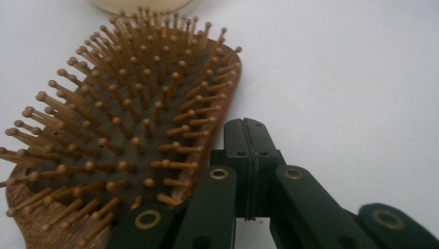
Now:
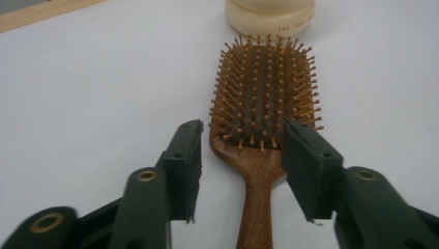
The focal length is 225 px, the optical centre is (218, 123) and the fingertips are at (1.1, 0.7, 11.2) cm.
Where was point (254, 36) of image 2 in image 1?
[127, 13]
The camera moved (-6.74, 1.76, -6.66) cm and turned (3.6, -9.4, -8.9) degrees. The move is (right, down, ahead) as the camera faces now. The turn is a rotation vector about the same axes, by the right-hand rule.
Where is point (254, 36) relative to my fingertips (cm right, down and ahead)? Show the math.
Match in image 1: (127, 13)
Lens distortion: small
With the camera's turn undone = (127, 13) rotated by (-3.6, 9.4, 8.9) degrees = (185, 25)
Shift in x = 185 - 254 = -69 px
Pixels from centre = 185 - 218 = -33 px
Depth = (focal length × move right - pixels from centre × move ahead) / shift = (225 × (-6.74) - (-33) × (-6.66)) / (-69) = (-1516.5 - 219.78) / (-69) = -1736.28 / (-69) = 25.2 cm
Right of the camera = (x - centre x) × depth / focal length = (254 - 218) × 25.2 / 225 = 4.0 cm
Down from the camera = (y - centre y) × depth / focal length = (36 - 123) × 25.2 / 225 = -9.7 cm
From the fingertips = (right, down, depth) - fingertips = (4.0, -9.7, 25.2) - (1.1, 0.7, 11.2) = (2.9, -10.4, 14.0) cm
Would the fingertips close on that exact spot? no
